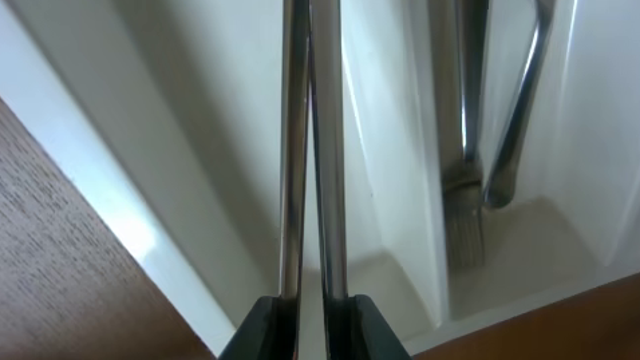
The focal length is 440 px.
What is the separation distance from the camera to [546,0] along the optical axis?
0.181 m

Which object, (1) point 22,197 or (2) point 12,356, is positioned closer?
(1) point 22,197

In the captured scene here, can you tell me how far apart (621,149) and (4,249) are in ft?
0.950

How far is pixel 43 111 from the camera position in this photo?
10.9cm

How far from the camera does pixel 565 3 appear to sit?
18.6 cm

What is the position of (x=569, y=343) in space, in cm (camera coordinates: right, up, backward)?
(24.0, -15.7, -42.1)

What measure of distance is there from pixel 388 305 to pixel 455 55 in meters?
0.142

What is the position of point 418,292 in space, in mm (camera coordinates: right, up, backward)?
(55, -63, -245)

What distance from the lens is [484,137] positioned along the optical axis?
0.224 metres

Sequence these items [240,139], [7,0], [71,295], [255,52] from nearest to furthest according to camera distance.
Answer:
[7,0] → [255,52] → [240,139] → [71,295]

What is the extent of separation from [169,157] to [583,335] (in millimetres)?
429

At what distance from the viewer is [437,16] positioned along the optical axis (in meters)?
0.170

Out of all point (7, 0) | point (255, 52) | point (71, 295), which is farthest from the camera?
point (71, 295)

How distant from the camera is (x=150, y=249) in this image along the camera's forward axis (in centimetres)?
15.0

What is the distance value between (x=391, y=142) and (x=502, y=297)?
120 millimetres

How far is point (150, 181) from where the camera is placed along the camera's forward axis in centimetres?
14.4

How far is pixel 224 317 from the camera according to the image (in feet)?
0.599

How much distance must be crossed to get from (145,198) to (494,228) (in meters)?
0.202

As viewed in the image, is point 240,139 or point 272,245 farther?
point 272,245

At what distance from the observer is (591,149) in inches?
8.57

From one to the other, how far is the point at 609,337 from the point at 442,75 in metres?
0.399

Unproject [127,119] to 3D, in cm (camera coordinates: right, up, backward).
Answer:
(-6.1, 1.9, -13.7)
